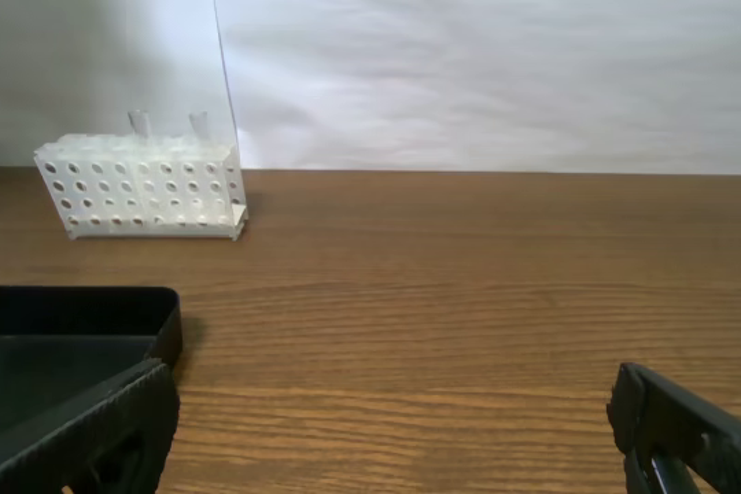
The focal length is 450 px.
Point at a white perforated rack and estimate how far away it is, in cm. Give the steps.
Position in the image: (139, 185)
Endpoints: (47, 186), (243, 187)
Size in the image = sqrt((243 - 47)^2 + (187 - 186)^2) = 196 px
Real size ≈ 18.9 cm
Depth = focal length * real size / size in the image = 450 * 18.9 / 196 = 43.4 cm
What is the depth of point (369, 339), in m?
0.35
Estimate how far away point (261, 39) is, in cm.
53.6
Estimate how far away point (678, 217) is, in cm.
52.4
